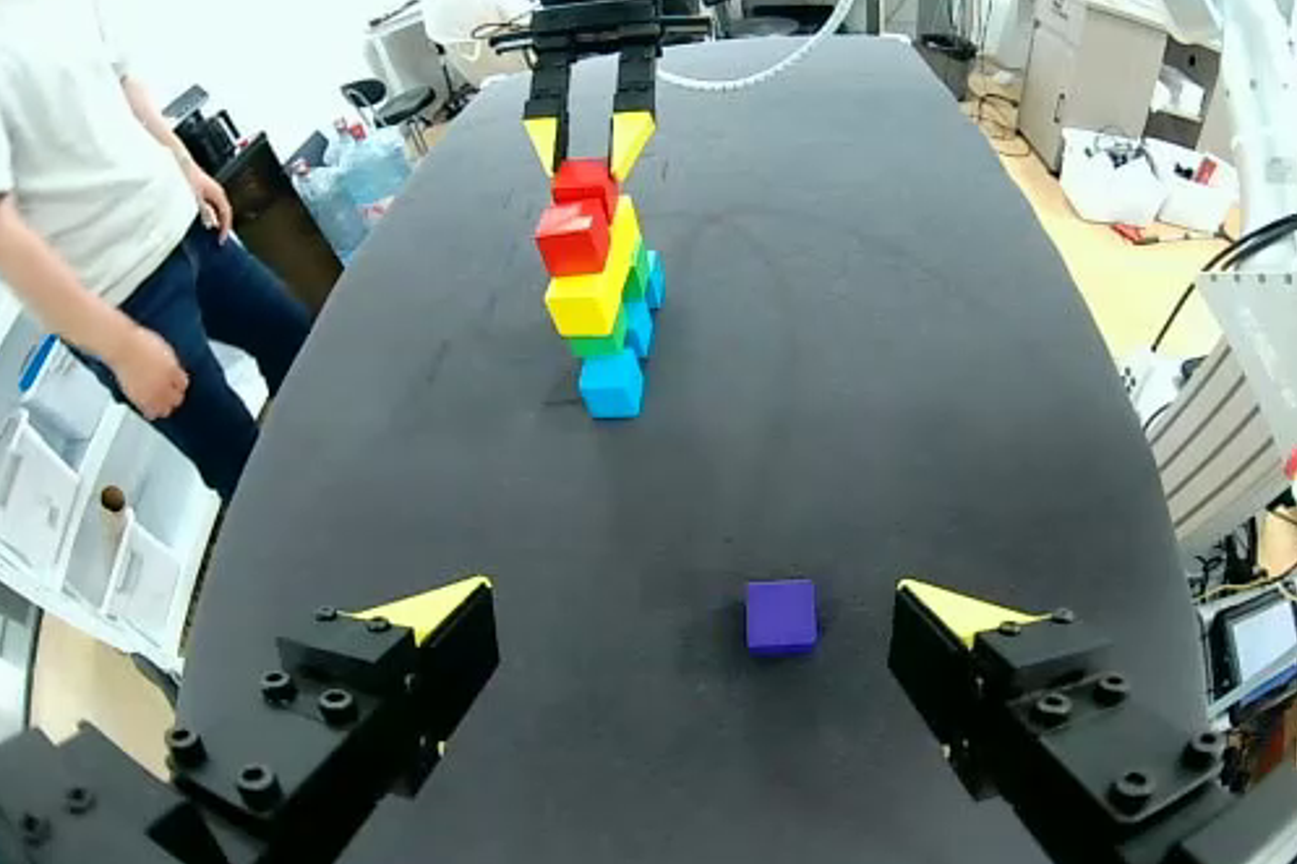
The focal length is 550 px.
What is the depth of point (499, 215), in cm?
50.3
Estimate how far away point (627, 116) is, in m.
0.276
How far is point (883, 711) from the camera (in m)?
0.216
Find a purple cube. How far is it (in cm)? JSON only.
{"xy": [778, 604], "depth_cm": 22.9}
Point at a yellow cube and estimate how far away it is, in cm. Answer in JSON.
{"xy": [580, 304], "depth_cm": 28.1}
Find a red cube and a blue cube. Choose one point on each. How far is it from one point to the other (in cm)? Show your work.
Red cube: pixel (570, 233), depth ≈ 26.5 cm
Blue cube: pixel (609, 382), depth ≈ 31.7 cm
Gap across the image ≈ 7.6 cm
Depth gap = 31.7 - 26.5 = 5.2 cm
Straight-line distance = √(gap across the image² + depth gap²) = √(7.6² + 5.2²) = 9.2 cm
